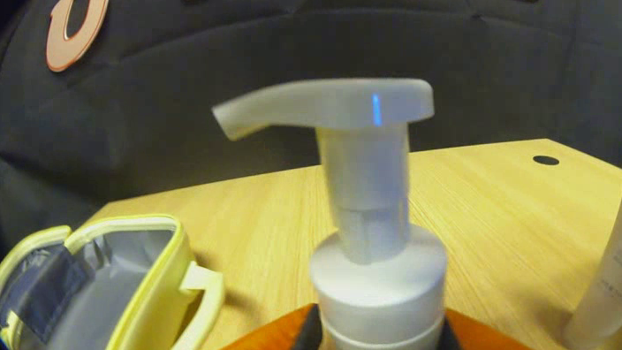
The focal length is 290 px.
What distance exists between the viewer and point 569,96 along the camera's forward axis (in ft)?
1.570

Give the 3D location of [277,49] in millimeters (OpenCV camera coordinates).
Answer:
(-70, -249, 457)

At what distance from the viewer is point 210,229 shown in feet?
1.346

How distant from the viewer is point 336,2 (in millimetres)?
408

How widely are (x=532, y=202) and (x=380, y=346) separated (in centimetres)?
35.2

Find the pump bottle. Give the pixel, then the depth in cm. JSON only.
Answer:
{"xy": [378, 288], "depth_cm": 7.8}

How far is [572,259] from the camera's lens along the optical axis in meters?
0.181

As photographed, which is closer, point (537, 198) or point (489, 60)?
point (537, 198)

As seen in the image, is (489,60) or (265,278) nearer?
(265,278)

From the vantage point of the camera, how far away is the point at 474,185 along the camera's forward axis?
37.9cm

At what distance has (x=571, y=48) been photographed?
0.417 metres

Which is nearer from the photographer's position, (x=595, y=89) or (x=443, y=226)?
(x=443, y=226)

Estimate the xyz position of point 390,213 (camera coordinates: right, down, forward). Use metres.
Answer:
(0.023, 0.013, 0.079)

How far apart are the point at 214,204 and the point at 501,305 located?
1.544ft

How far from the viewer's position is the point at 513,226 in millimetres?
262

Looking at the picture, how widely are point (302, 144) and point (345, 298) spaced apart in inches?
19.98

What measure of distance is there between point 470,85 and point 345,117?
0.561 metres

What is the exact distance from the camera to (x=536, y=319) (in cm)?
14.0
